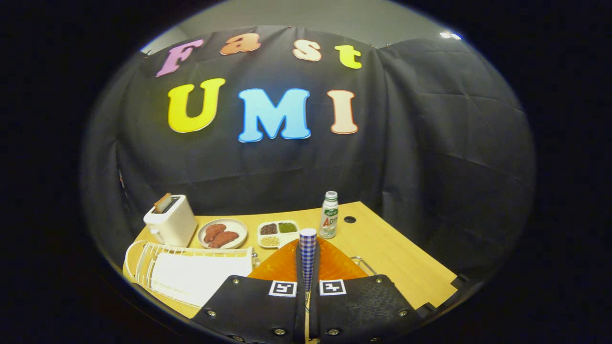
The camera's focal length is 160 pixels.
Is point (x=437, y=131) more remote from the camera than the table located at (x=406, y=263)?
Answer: yep
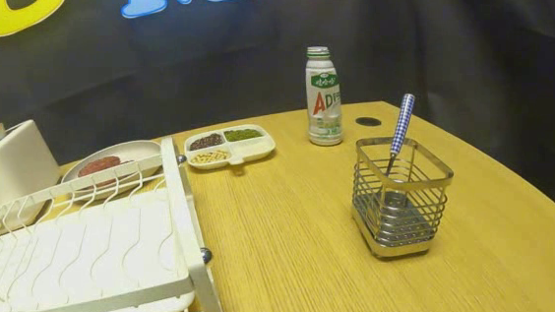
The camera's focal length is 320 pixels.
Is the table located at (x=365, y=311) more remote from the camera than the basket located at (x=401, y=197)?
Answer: nope
